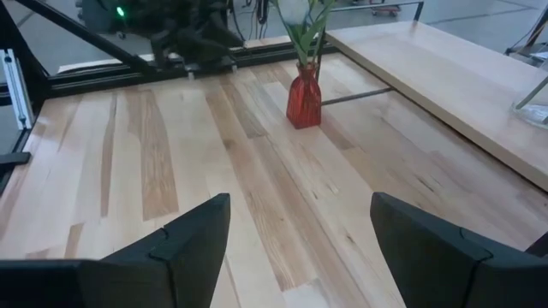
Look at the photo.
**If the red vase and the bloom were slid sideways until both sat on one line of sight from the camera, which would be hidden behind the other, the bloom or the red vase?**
the red vase

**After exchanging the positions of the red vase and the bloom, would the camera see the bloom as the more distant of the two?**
yes

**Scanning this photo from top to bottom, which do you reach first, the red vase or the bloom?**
the bloom

